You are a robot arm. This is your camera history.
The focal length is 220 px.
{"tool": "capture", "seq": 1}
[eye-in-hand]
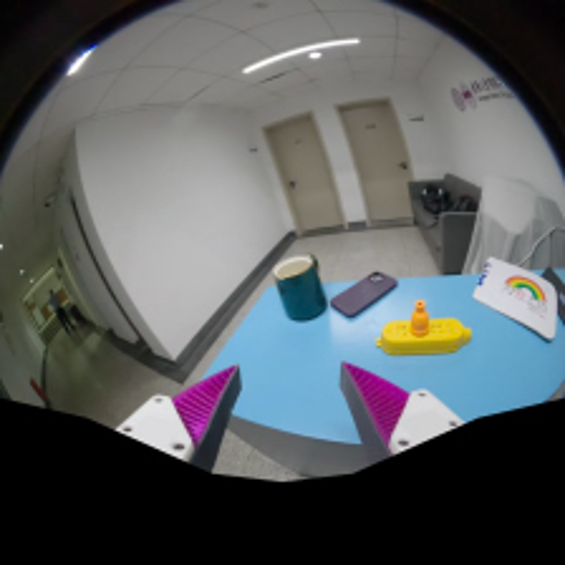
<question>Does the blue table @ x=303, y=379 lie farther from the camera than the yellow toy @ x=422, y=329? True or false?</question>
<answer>true</answer>
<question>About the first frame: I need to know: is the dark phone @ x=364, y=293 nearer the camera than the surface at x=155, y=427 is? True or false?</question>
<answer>false</answer>
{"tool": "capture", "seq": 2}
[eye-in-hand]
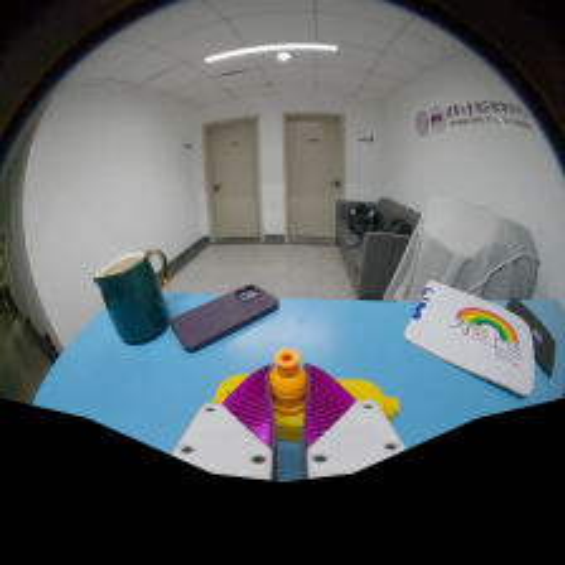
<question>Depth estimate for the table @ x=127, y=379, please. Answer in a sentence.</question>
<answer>Measured from the camera, the table @ x=127, y=379 is 8.2 inches away.</answer>
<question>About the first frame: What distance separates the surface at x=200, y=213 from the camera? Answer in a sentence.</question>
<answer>The camera sees the surface at x=200, y=213 at a depth of 84.2 inches.</answer>
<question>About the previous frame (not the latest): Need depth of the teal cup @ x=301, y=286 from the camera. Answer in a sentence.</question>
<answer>The estimated depth of the teal cup @ x=301, y=286 from the camera is 17.4 inches.</answer>
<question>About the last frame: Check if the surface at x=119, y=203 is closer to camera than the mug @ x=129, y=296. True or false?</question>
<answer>false</answer>
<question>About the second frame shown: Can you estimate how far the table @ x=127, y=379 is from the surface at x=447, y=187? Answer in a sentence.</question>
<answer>Going straight from the surface at x=447, y=187 to the table @ x=127, y=379 covers 91.0 inches.</answer>
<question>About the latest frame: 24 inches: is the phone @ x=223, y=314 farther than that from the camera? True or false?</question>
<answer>false</answer>
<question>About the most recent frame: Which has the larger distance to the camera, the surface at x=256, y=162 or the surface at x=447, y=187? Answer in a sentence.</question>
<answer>Between the surface at x=256, y=162 and the surface at x=447, y=187, the object deeper in the scene is the surface at x=256, y=162.</answer>
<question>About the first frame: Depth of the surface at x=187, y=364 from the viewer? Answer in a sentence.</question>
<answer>The surface at x=187, y=364 has a depth from the camera of 66.9 inches.</answer>
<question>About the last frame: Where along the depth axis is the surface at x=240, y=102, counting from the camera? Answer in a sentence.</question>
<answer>In camera coordinates, the surface at x=240, y=102 has a depth of 101.1 inches.</answer>
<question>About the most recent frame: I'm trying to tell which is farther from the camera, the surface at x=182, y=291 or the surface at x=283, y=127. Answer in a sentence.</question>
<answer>Ranking the surface at x=182, y=291 and the surface at x=283, y=127 by depth, the farther comes out as the surface at x=283, y=127.</answer>
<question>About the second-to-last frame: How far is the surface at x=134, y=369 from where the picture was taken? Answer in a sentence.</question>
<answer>The surface at x=134, y=369 lies at roughly 70.1 inches from the camera.</answer>
